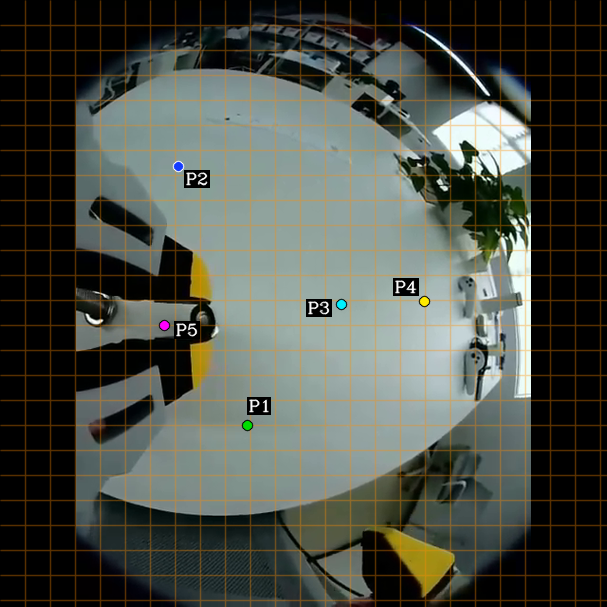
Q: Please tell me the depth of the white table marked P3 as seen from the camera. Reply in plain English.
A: I'd estimate 24.1 centimetres.
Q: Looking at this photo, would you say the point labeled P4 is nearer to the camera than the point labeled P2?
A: No.
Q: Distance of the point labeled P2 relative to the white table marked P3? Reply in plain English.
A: I'd say 28.8 centimetres.
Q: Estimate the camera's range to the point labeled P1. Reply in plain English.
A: 17.2 centimetres or so.
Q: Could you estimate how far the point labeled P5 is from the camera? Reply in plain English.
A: I'd estimate 15.3 centimetres.
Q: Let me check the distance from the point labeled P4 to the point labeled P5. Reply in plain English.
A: Roughly 40.9 centimetres.
